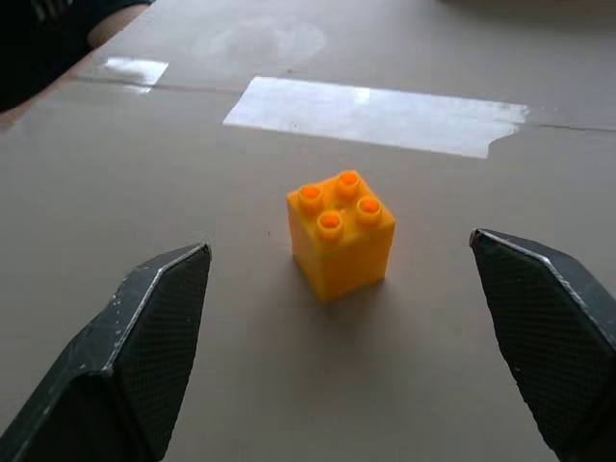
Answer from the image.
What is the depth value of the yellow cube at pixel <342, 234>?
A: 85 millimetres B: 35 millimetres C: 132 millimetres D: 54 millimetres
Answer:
C
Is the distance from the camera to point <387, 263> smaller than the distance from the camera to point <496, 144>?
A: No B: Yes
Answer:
B
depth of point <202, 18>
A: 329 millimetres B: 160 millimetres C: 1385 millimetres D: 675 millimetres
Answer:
A
